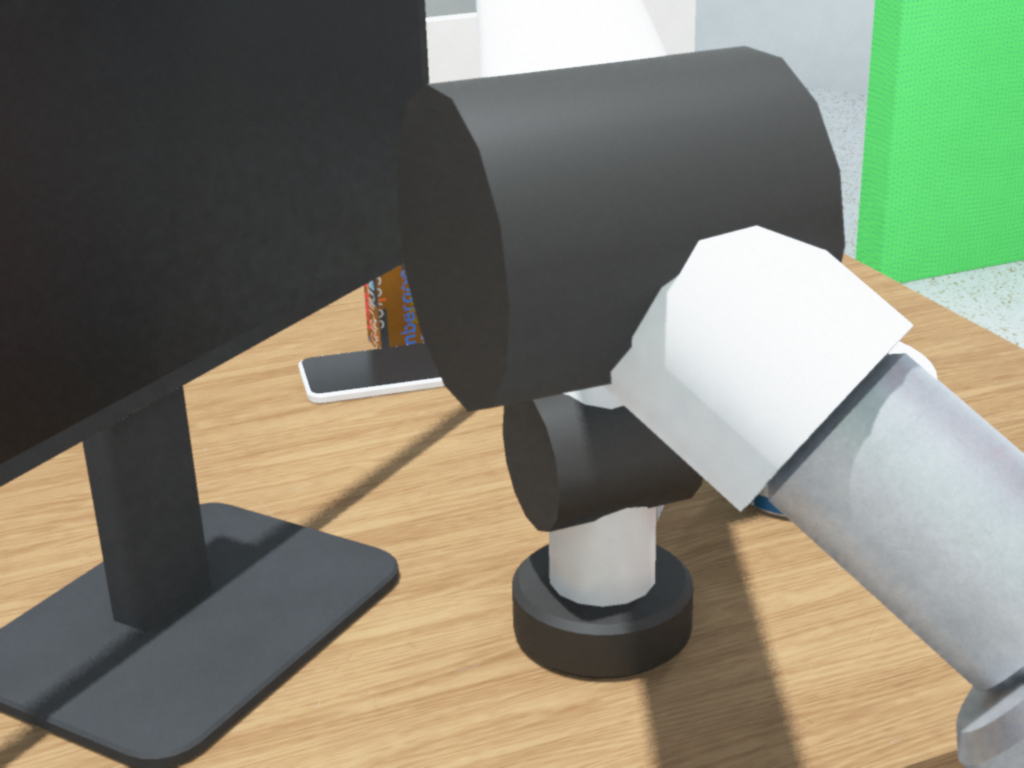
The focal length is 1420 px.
**What's the camera's distance to the phone at column 369, row 373?
Options: 1121 millimetres | 510 millimetres**
1121 millimetres

**Let me know the depth of the surface at column 715, row 366.
Options: 640 millimetres | 1313 millimetres | 2694 millimetres | 312 millimetres**
312 millimetres

**The phone at column 369, row 373 from the surface at column 512, row 516, distance?
Options: 450 millimetres | 243 millimetres**
243 millimetres

